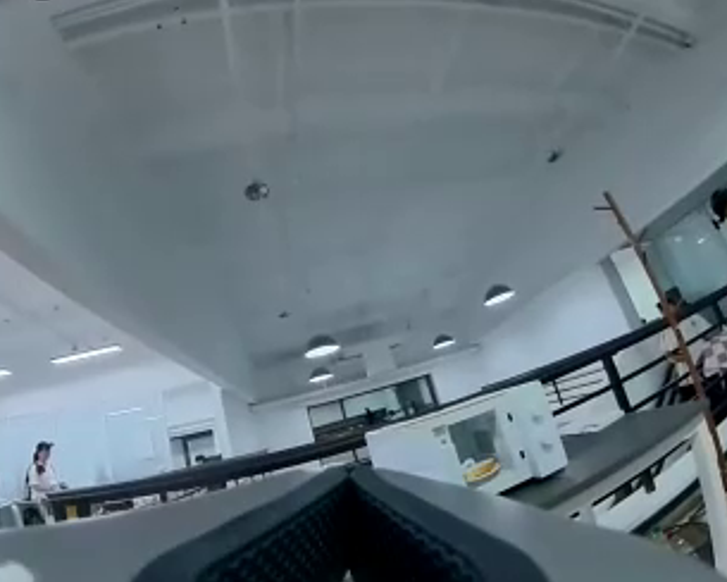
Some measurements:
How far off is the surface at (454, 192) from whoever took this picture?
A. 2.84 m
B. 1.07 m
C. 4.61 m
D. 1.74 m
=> C
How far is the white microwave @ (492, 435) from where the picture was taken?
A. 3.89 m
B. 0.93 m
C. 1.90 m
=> B
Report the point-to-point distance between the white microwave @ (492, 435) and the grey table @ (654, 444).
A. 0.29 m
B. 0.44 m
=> B
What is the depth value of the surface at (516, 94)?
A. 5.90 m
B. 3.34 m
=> B
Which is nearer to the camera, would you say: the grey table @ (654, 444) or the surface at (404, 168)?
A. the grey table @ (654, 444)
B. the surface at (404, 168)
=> A
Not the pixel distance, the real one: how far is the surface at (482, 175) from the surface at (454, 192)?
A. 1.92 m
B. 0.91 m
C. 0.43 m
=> C
